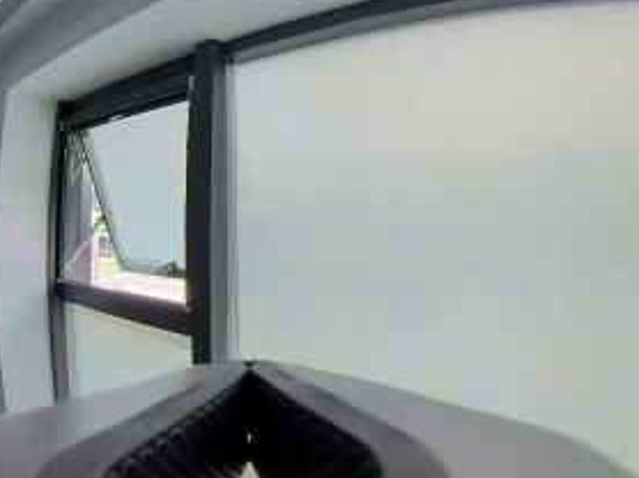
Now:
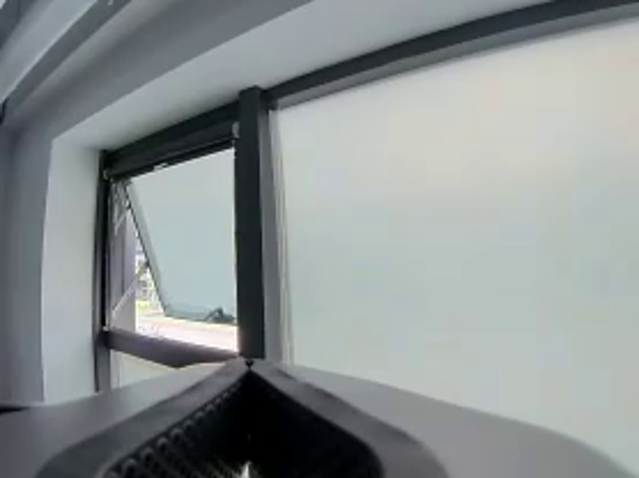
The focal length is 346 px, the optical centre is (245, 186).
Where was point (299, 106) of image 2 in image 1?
[257, 62]
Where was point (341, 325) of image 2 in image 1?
[286, 282]
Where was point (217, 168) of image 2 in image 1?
[172, 121]
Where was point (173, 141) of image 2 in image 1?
[130, 92]
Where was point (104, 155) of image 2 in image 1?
[61, 105]
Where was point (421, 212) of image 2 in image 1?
[371, 175]
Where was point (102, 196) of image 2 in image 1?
[58, 147]
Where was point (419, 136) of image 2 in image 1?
[374, 99]
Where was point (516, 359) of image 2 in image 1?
[454, 326]
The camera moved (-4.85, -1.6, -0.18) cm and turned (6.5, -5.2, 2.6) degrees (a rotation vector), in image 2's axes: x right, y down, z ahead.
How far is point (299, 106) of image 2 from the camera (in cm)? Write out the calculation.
In image 1: (257, 62)
Lens distortion: small
Without the rotation = (257, 62) rotated by (-6.5, 5.2, -2.6) degrees = (283, 103)
Shift in x = 283 - 299 = -16 px
Pixels from centre = 283 - 245 = 38 px
Depth = (focal length * move right - pixels from centre * move ahead) / shift = (346 * (-4.85) - 38 * (-0.18)) / (-16) = (-1678.1 - (-6.84)) / (-16) = -1671.26 / (-16) = 104.5 cm
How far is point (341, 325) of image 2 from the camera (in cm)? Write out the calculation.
In image 1: (286, 282)
Lens distortion: too large to triangulate
Depth: about 89.0 cm
